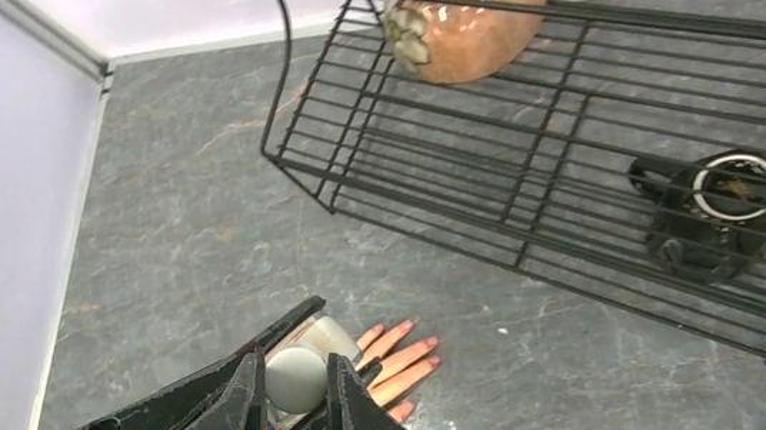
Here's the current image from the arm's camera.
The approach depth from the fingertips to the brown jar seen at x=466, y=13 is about 33.9 centimeters.
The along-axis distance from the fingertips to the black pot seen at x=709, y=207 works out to 20.5 centimeters.
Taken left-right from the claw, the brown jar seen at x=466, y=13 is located 12.3 centimeters right.
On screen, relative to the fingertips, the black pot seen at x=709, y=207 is higher.
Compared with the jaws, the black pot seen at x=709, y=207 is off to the right.
